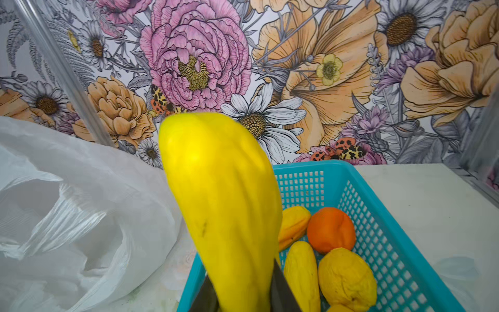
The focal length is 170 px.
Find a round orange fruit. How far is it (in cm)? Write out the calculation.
Pixel: (330, 229)
Endpoints: (307, 234), (353, 226)
Size in the image = sqrt((353 - 307)^2 + (234 - 226)^2) = 47 px
True size: about 7.3 cm
Distance = focal length * true size / size in the image = 170 * 7.3 / 47 = 26.4 cm
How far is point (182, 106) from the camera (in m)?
0.592
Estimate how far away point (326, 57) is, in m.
0.425
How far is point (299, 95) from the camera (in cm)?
48.2
